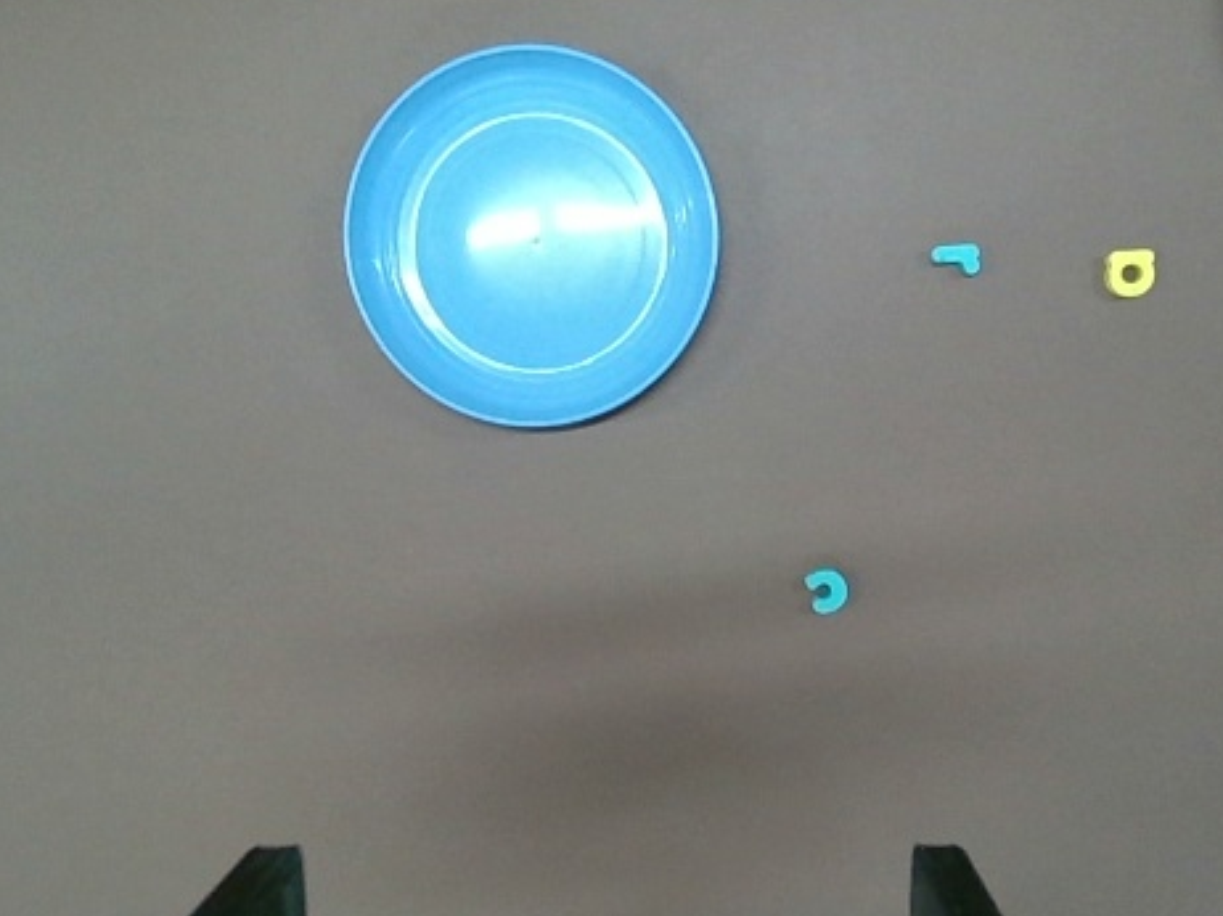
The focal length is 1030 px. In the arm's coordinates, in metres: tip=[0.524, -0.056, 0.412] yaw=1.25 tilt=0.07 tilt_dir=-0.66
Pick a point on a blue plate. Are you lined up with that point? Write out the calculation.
Blue plate: at (528, 218)
Where the gripper would land: (675, 474)
Gap right in the image ≈ -0.077 m
Gap up in the image ≈ 0.141 m
Image right, in the arm's axes = (cos(yaw), sin(yaw)) = (cos(1.25), sin(1.25)) = (0.315, 0.949)
Image up, in the arm's axes = (-sin(yaw), cos(yaw)) = (-0.949, 0.315)
Move = gap right * image right + gap up * image up = -0.077 * (0.315, 0.949) + 0.141 * (-0.949, 0.315) = (-0.158, -0.029) m
New position = tip + move = (0.524, -0.056) + (-0.158, -0.029) = (0.366, -0.085) m
Distance to move = sqrt((-0.158)^2 + (-0.029)^2) = 0.161 m
Lined up (within 0.02 m)? 0.161 >= 0.02, so no
